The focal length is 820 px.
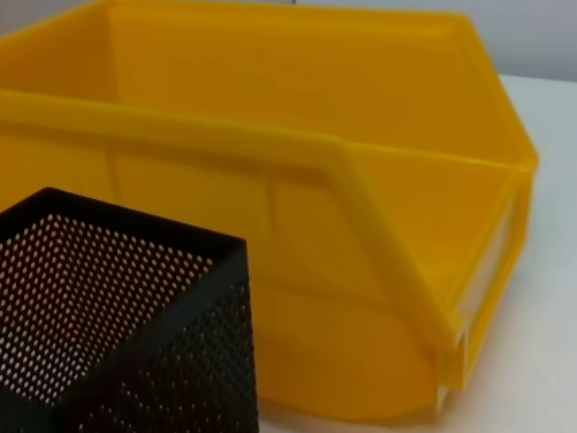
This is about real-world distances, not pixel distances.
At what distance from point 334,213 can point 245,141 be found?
0.035 meters

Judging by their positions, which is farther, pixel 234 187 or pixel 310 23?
pixel 310 23

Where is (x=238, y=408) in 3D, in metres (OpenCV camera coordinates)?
(-0.013, 0.051, 0.221)

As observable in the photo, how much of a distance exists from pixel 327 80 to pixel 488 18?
12.64 inches

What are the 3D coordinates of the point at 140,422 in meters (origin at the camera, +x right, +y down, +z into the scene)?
(-0.033, 0.046, 0.181)

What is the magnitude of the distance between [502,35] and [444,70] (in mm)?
327

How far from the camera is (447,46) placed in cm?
34.3

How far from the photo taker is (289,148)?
0.242 metres

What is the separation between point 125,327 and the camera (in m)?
0.243

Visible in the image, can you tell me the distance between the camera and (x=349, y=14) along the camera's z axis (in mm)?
357

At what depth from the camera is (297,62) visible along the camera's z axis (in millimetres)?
372

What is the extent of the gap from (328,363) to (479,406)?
63 millimetres

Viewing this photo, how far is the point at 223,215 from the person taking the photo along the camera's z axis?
272 millimetres

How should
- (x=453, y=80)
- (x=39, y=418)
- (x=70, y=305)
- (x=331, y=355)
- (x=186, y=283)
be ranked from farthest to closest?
(x=453, y=80)
(x=331, y=355)
(x=70, y=305)
(x=186, y=283)
(x=39, y=418)

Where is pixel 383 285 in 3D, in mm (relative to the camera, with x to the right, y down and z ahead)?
(30, 22, 259)

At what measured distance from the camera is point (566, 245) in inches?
16.10

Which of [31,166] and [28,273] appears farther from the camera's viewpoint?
[31,166]

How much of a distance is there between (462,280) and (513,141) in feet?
0.312

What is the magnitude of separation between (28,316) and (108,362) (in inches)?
3.24

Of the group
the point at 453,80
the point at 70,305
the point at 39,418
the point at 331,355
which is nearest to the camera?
the point at 39,418

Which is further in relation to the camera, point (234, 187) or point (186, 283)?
point (234, 187)

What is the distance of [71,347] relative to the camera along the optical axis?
0.845ft

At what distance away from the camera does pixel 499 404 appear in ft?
1.023
